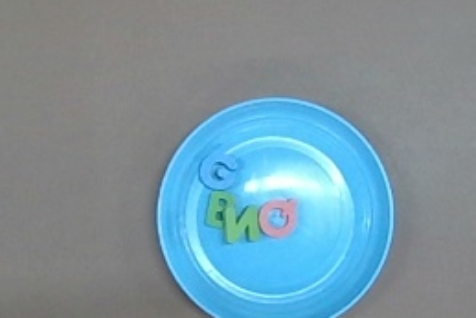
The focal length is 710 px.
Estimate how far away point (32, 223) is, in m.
0.617
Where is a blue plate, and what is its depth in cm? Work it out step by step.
Pixel: (274, 199)
Edges: (170, 163), (379, 268)
Size in the image = √((379 - 170)² + (268 - 163)²) = 234 px
Physical size ≈ 19.6 cm
Distance from the camera = focal length × physical size / size in the image = 710 × 19.6 / 234 = 59.5 cm
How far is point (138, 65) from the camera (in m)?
0.611
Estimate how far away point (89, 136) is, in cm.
61.4
